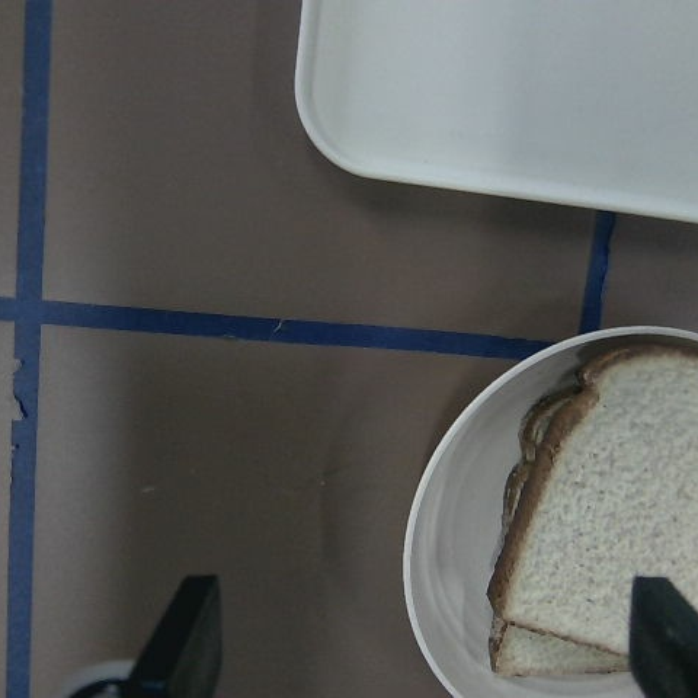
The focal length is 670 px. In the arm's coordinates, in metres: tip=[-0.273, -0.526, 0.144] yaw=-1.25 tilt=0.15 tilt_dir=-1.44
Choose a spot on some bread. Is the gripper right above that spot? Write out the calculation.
Bread: pixel (662, 479)
Spot straight below the gripper: (350, 437)
Error right in the picture ~ 0.127 m
Error up in the picture ~ -0.015 m
Picture right, in the arm's axes = (cos(yaw), sin(yaw)) = (cos(-1.25), sin(-1.25)) = (0.315, -0.949)
Picture up, in the arm's axes = (-sin(yaw), cos(yaw)) = (0.949, 0.315)
Move = error right * picture right + error up * picture up = 0.127 * (0.315, -0.949) + (-0.015) * (0.949, 0.315) = (0.026, -0.125) m
New position = tip + move = (-0.273, -0.526) + (0.026, -0.125) = (-0.247, -0.651) m
Length of the move = sqrt(0.026**2 + (-0.125)**2) = 0.128 m
Lined up (within 0.02 m)? 0.128 >= 0.02, so no
